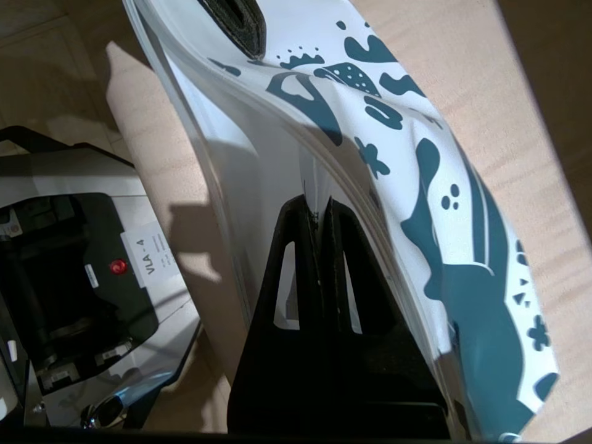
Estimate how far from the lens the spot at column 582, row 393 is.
~22 cm.
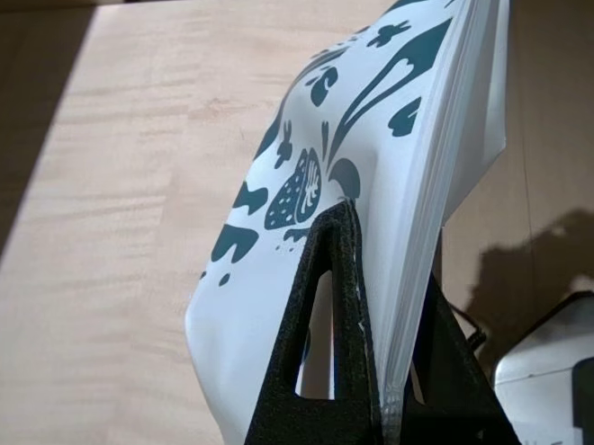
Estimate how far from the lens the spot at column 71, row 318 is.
~27 cm.
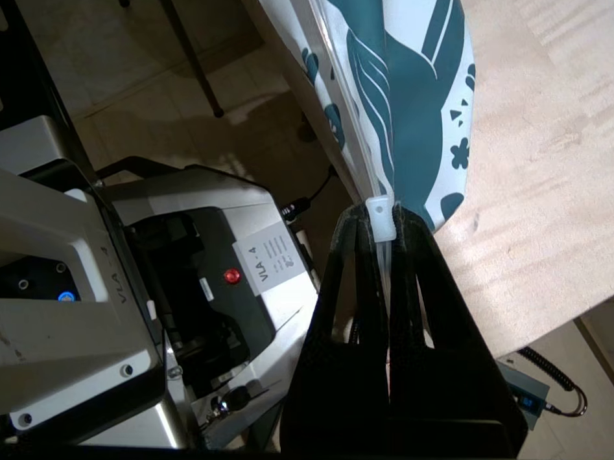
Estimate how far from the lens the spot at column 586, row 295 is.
~21 cm.
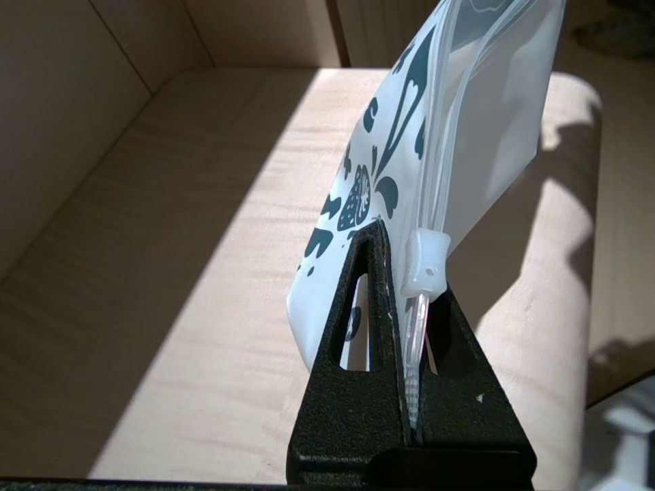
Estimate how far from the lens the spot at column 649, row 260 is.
~99 cm.
